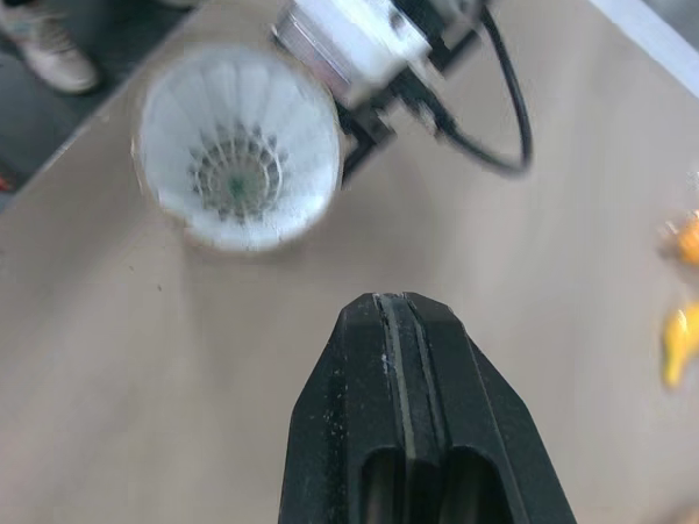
Query: Is the spot at pixel (x=493, y=394) nearer the camera than the spot at pixel (x=188, y=174) is?
(A) Yes
(B) No
Result: (A) Yes
Query: Identify whichever of the spot at pixel (x=283, y=515) and the spot at pixel (x=220, y=138) lies farther from the camera.
(A) the spot at pixel (x=283, y=515)
(B) the spot at pixel (x=220, y=138)
Result: (B) the spot at pixel (x=220, y=138)
Query: the spot at pixel (x=211, y=189) vs the spot at pixel (x=0, y=292), which is further away
(A) the spot at pixel (x=211, y=189)
(B) the spot at pixel (x=0, y=292)
Result: (B) the spot at pixel (x=0, y=292)
Query: Camera-to-spot at pixel (x=182, y=257) range?
(A) 0.262 m
(B) 0.435 m
Result: (A) 0.262 m
Query: Distance, the spot at pixel (x=182, y=257) to the spot at pixel (x=283, y=515)?
(A) 0.228 m
(B) 0.137 m
Result: (A) 0.228 m
